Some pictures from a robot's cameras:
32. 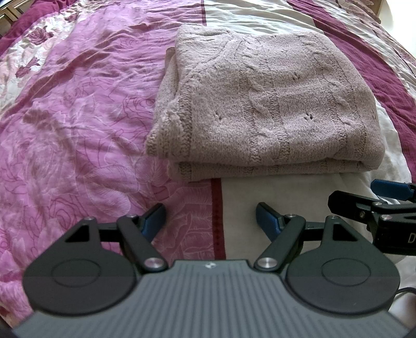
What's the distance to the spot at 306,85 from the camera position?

roughly 15.9 cm

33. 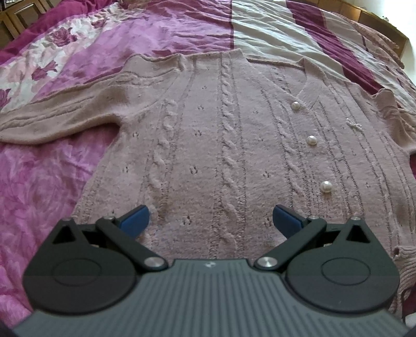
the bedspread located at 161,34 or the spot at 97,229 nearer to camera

the spot at 97,229

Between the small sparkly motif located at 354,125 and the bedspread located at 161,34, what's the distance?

roughly 50.8 cm

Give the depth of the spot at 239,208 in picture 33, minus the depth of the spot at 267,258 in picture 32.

10.4 cm

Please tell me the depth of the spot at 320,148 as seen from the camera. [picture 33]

roughly 21.1 cm

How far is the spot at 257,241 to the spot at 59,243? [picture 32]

roughly 13.6 cm

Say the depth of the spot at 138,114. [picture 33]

roughly 22.5 cm

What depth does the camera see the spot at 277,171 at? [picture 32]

roughly 15.4 cm

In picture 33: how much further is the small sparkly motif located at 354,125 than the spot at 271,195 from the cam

roughly 7.3 cm

